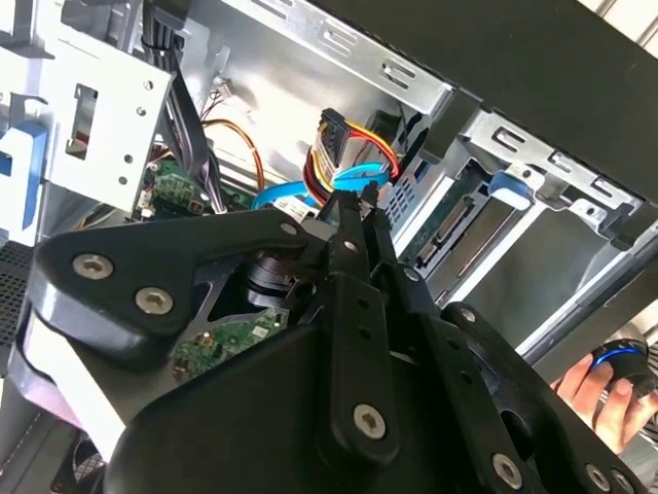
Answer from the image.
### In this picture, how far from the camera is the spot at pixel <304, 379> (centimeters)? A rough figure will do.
7

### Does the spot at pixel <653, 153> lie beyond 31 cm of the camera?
No

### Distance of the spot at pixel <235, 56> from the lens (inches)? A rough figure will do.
11

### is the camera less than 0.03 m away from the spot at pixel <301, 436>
No

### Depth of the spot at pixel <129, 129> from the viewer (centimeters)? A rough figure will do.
15

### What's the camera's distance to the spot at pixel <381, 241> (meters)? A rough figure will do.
0.14

